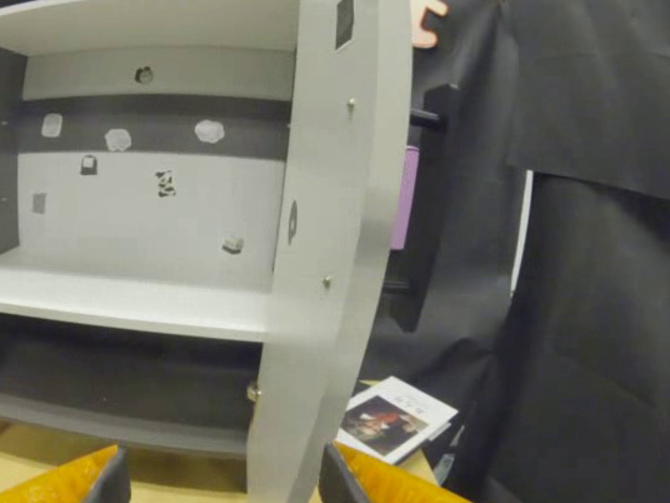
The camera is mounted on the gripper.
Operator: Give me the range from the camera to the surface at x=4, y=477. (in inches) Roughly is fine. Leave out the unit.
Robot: 14
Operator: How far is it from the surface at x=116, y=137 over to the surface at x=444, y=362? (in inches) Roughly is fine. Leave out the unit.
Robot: 41
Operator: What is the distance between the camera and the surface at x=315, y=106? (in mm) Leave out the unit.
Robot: 274
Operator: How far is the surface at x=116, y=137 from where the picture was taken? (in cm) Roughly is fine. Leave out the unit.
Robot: 56
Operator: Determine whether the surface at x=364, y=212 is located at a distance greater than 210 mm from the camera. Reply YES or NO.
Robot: NO
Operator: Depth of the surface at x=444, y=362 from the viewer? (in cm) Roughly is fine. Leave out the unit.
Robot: 110
